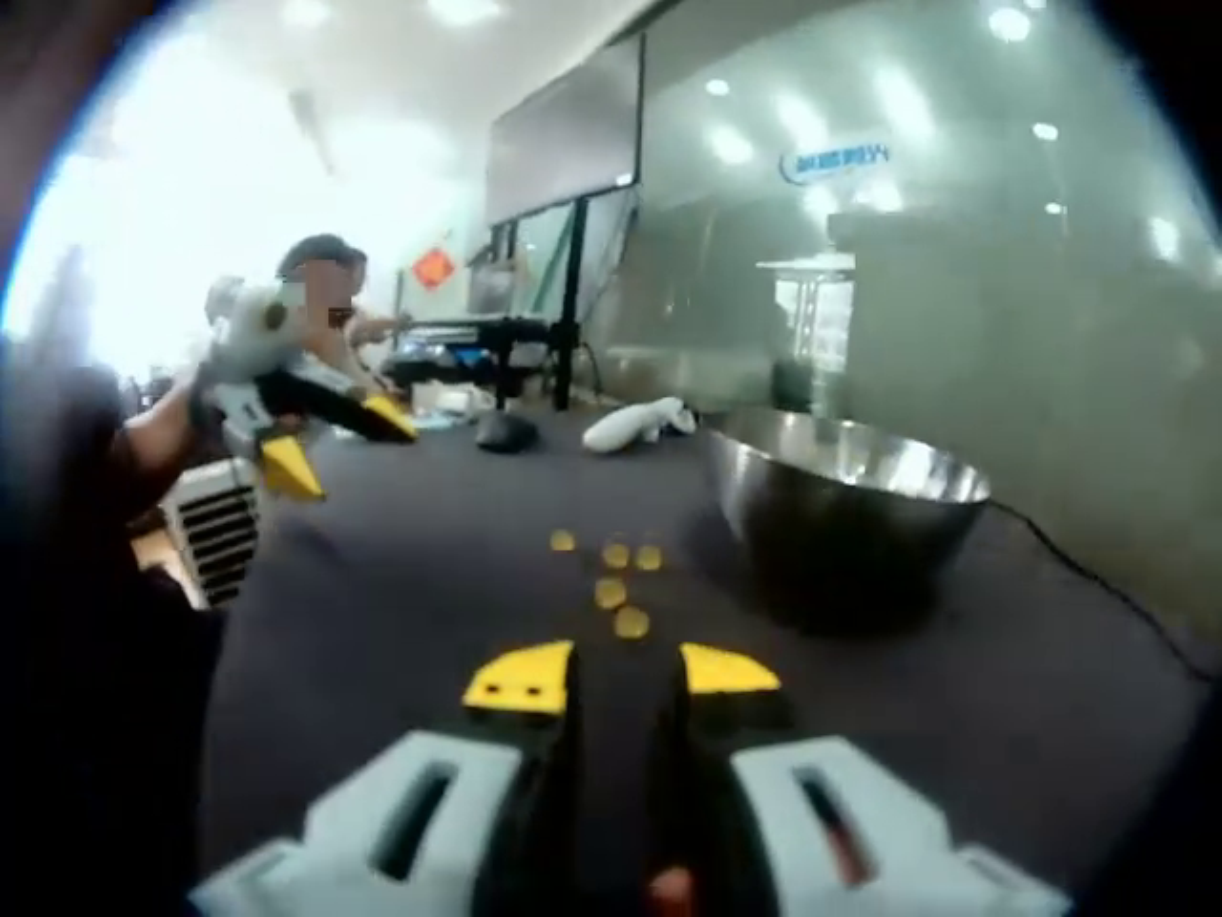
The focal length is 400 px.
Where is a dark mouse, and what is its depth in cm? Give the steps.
Location: (506, 434)
Edges: (477, 426), (534, 442)
Size in pixels = sqrt((534 - 477)**2 + (442 - 426)**2) = 59 px
Physical size ~ 7.1 cm
Distance = focal length * physical size / size in pixels = 400 * 7.1 / 59 = 48.1 cm
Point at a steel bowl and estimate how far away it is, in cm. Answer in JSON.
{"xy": [863, 505], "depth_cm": 14.6}
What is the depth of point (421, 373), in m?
1.506
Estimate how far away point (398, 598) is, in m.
0.173
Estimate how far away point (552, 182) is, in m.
0.695
